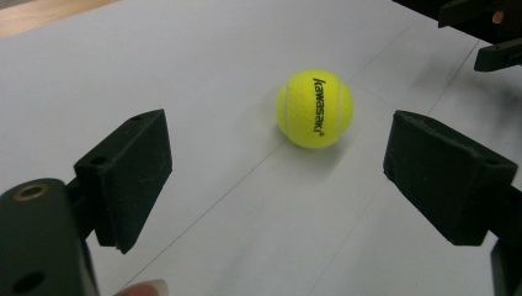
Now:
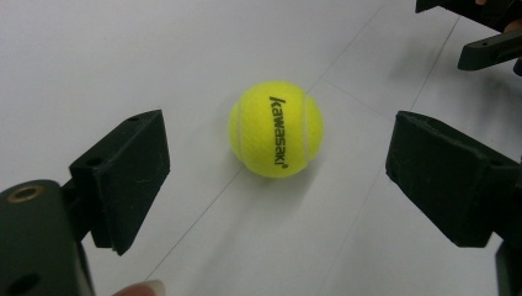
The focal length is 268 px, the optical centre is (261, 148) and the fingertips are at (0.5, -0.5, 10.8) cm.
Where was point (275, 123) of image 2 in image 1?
[317, 97]
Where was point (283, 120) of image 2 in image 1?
[323, 95]
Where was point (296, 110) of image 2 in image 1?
[333, 89]
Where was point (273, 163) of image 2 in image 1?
[313, 130]
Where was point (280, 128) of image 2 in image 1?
[320, 101]
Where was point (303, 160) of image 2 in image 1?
[336, 132]
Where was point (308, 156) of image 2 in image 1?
[341, 128]
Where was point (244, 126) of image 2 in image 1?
[291, 99]
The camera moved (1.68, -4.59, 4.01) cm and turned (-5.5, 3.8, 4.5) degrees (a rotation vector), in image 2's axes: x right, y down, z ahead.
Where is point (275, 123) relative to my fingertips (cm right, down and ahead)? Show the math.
Same point in image 1: (317, 97)
Lens distortion: small
Without the rotation = (317, 97) rotated by (5.5, -3.8, -4.5) degrees = (295, 67)
Disparity in y = 67 - 123 = -56 px
Pixels from centre = 67 - 148 = -81 px
Depth = (focal length * move down - pixels from centre * move ahead) / disparity = (268 * (-4.59) - (-81) * 4.01) / (-56) = (-1230.12 - (-324.81)) / (-56) = -905.31 / (-56) = 16.2 cm
Right of the camera = (x - centre x) * depth / focal length = (275 - 261) * 16.2 / 268 = 0.8 cm
Down from the camera = (y - centre y) * depth / focal length = (123 - 148) * 16.2 / 268 = -1.5 cm
From the fingertips = (right, down, depth) - fingertips = (0.8, -1.5, 16.2) - (0.5, -0.5, 10.8) = (0.3, -1.0, 5.4) cm
Between the fingers? no
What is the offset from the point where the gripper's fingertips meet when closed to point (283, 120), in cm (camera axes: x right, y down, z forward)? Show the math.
Same point in image 1: (323, 95)
Lens distortion: small
Without the rotation = (323, 95) rotated by (5.5, -3.8, -4.5) degrees = (300, 64)
Disparity in y = 64 - 120 = -56 px
Pixels from centre = 64 - 148 = -84 px
Depth = (focal length * move down - pixels from centre * move ahead) / disparity = (268 * (-4.59) - (-84) * 4.01) / (-56) = (-1230.12 - (-336.84)) / (-56) = -893.28 / (-56) = 16.0 cm
Right of the camera = (x - centre x) * depth / focal length = (283 - 261) * 16.0 / 268 = 1.3 cm
Down from the camera = (y - centre y) * depth / focal length = (120 - 148) * 16.0 / 268 = -1.7 cm
From the fingertips = (right, down, depth) - fingertips = (1.3, -1.7, 16.0) - (0.5, -0.5, 10.8) = (0.8, -1.2, 5.2) cm
Between the fingers? no
